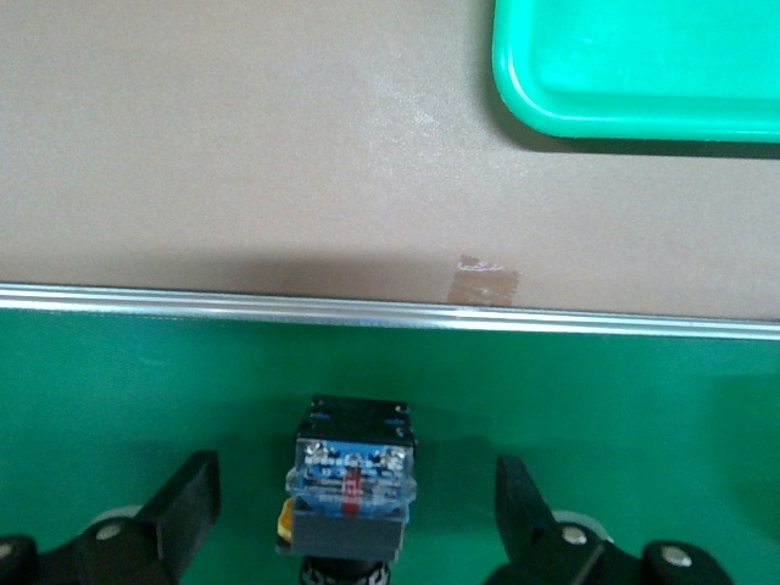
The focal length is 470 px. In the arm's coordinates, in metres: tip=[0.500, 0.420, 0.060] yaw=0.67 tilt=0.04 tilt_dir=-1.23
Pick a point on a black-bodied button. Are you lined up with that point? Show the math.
Black-bodied button: pixel (352, 480)
Spot straight below the gripper: (362, 466)
Error right in the picture ~ 0.000 m
Error up in the picture ~ 0.015 m (measured in the arm's xy plane; from this camera angle, the point appears below the landing spot)
Picture right, in the arm's axes = (cos(yaw), sin(yaw)) = (cos(0.67), sin(0.67)) = (0.784, 0.621)
Picture up, in the arm's axes = (-sin(yaw), cos(yaw)) = (-0.621, 0.784)
Move = error right * picture right + error up * picture up = 0.000 * (0.784, 0.621) + 0.015 * (-0.621, 0.784) = (-0.009, 0.012) m
Goal = tip + move = (0.500, 0.420) + (-0.009, 0.012) = (0.491, 0.432) m
Length of the move = sqrt((-0.009)**2 + 0.012**2) = 0.015 m
Lined up (within 0.02 m)? 0.015 < 0.02, so yes
